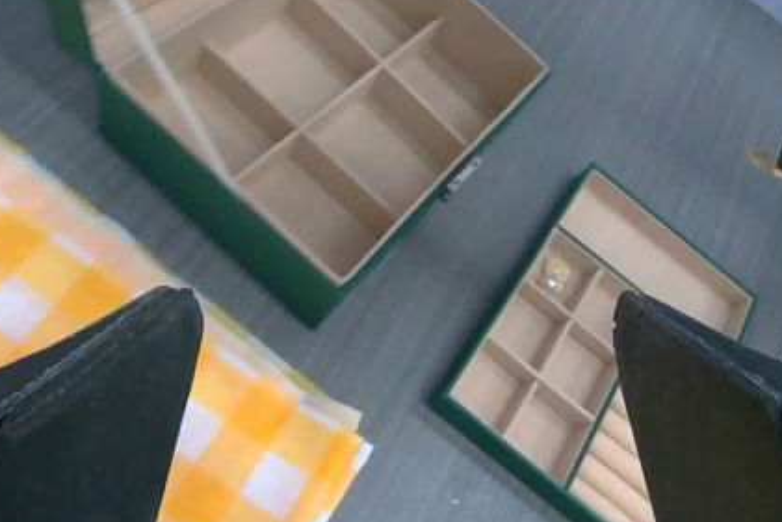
The approach-axis offset between the TCP and the box at 381,140 is 268 millimetres.
Moving straight along its axis, the tool tip reaches the level of the tray at 649,242 after 242 millimetres.
Relative to the end effector, the tray at 649,242 falls on the right.
